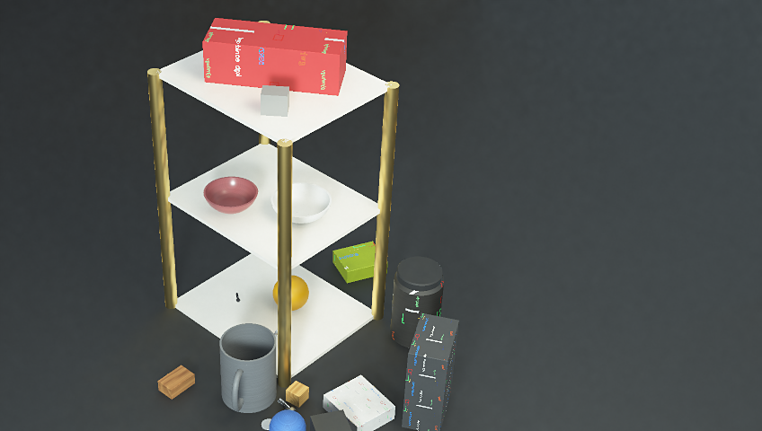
### Tell me how far it is between the block near (274,101) and the box near (275,56). No need to be exact.
8 centimeters

### From the camera, how far is the block near (274,101)? No need to be exact.
166 centimeters

### At what distance from the camera does the box near (275,56) appear? No need to be exact.
171 centimeters

### Give me the range from the camera to the jar near (414,296). No need to be exact.
190 centimeters

### What's the camera's distance to the spot at (754,197)? No need to be exact.
240 centimeters

### Which object has the greater depth, the spot at (388,198) or the spot at (320,19)?
The spot at (320,19)

### What's the distance from my viewpoint to the spot at (319,317)? No need to be exact.
202 centimeters

